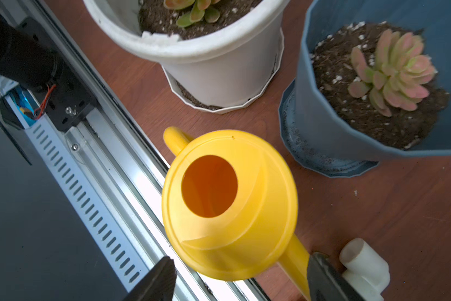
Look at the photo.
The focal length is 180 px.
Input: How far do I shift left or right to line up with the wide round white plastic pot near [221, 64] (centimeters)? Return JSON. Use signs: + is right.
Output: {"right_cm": -1.8}
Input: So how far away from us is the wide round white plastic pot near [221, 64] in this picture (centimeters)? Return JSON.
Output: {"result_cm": 14.6}
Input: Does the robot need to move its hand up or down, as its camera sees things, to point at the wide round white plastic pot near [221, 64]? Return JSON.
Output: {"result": "up"}
